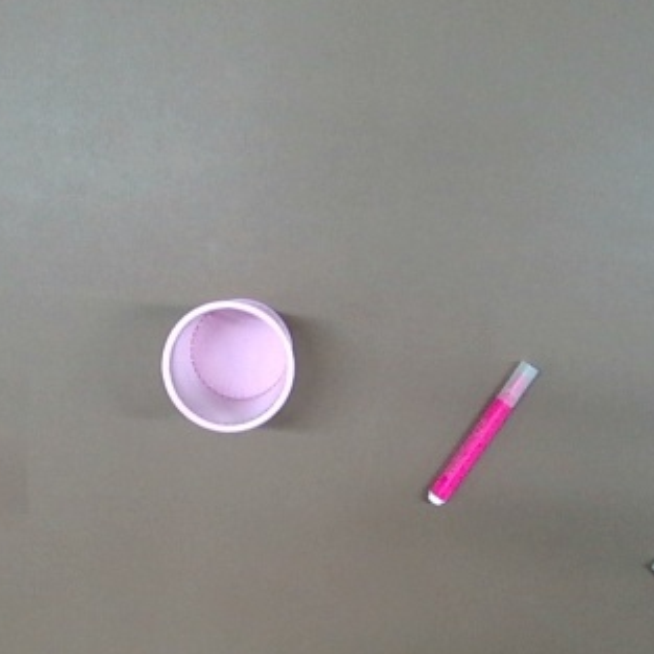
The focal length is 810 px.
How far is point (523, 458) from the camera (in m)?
0.656
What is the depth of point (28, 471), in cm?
67.8
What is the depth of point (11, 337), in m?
0.655
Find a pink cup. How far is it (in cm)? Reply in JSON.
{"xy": [228, 362], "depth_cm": 64.3}
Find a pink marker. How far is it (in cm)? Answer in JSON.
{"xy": [473, 446], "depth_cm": 64.8}
